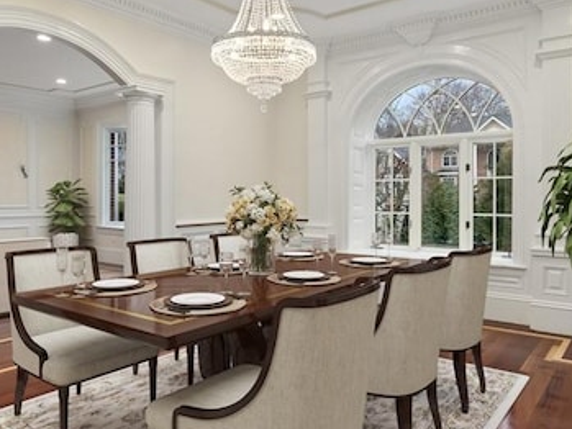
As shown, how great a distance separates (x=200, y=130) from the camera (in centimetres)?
518

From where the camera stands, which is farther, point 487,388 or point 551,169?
point 551,169

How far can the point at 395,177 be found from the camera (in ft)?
18.4

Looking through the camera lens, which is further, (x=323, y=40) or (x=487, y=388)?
(x=323, y=40)

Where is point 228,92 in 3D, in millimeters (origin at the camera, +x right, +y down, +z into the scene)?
(-647, -1388, 5453)

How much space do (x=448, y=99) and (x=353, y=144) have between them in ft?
3.73

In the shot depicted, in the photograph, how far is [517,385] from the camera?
3088 millimetres

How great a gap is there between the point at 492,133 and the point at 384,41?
1.52 m

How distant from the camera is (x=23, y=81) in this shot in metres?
7.38

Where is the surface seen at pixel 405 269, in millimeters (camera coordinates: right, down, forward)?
(500, 227, 2021)

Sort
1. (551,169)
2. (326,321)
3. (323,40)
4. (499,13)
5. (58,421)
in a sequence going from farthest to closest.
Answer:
(323,40) > (499,13) > (551,169) > (58,421) > (326,321)

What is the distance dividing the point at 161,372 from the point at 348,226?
2854mm

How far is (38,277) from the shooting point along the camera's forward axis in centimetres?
266

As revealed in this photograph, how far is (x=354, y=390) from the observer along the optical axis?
1.62 meters

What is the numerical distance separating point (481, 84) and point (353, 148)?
59.0 inches

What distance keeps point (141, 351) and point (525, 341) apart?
123 inches

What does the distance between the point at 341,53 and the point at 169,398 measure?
462 centimetres

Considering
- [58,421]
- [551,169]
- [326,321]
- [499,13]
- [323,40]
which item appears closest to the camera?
[326,321]

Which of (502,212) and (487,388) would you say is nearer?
(487,388)

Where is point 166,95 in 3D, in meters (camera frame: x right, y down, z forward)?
(-1.18, -1.18, 4.78)

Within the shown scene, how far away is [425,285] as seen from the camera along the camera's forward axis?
6.82ft

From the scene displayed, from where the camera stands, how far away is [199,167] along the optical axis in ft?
17.0

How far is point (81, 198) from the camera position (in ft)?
27.7
